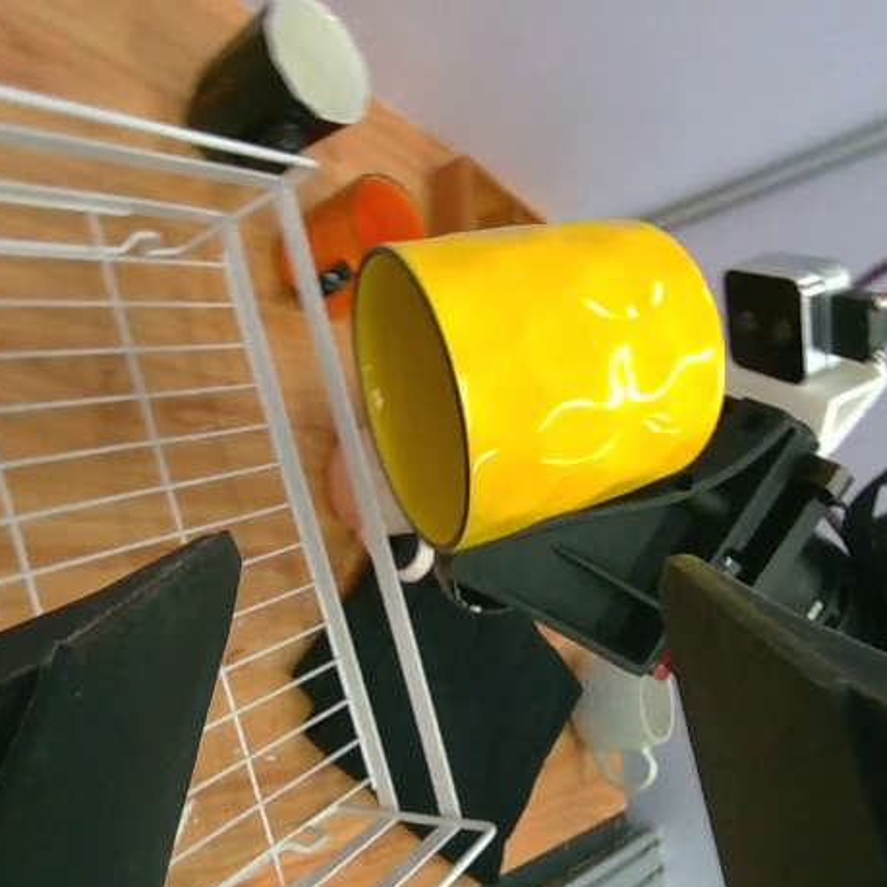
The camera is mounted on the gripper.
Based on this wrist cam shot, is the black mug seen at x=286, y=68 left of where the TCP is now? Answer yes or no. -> yes
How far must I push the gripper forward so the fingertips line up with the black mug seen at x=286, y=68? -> Still 39 centimeters.
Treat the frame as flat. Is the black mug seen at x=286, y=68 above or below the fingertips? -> The black mug seen at x=286, y=68 appears above the fingertips in the frame.
